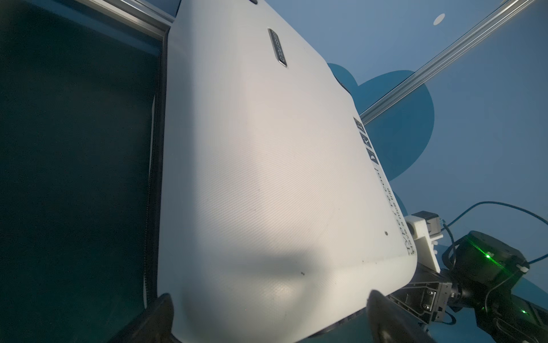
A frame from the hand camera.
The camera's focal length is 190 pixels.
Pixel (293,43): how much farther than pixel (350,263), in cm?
11.2 cm.
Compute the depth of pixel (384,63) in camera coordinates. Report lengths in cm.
55.9 cm.
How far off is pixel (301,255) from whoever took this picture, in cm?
11.8 cm.
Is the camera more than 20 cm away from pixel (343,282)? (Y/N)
N.
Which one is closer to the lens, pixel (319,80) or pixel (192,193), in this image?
Pixel (192,193).
